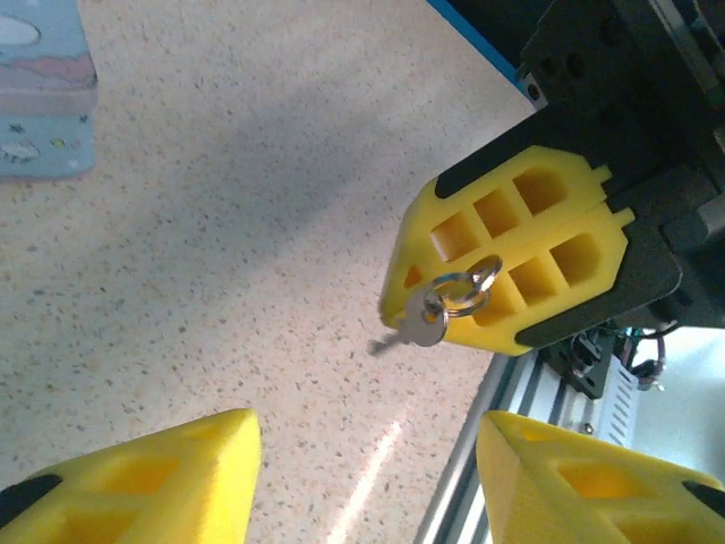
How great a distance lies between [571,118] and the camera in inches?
4.03

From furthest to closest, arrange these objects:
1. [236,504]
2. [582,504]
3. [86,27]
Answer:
[86,27], [236,504], [582,504]

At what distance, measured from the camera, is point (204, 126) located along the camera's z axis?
0.329 meters

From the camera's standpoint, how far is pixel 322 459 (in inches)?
10.37

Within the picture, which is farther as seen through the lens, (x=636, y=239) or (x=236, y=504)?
(x=636, y=239)

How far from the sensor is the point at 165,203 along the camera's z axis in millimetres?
288

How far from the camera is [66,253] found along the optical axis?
24.6 centimetres

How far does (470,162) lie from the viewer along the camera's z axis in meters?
0.109

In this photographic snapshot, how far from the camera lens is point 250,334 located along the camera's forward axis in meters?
0.276

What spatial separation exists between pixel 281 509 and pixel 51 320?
15.9 centimetres

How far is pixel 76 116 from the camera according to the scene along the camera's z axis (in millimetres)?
223

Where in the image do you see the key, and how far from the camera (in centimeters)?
(421, 324), 10.9 centimeters

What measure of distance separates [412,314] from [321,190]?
0.852 feet

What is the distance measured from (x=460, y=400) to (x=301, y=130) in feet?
0.831

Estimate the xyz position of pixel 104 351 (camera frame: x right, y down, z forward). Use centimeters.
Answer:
(-13.8, 4.3, 23.4)

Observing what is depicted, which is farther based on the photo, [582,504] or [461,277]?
[461,277]

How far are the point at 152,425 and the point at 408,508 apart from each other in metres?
0.161

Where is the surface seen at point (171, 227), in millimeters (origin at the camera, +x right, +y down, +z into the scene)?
(-123, -28, 282)
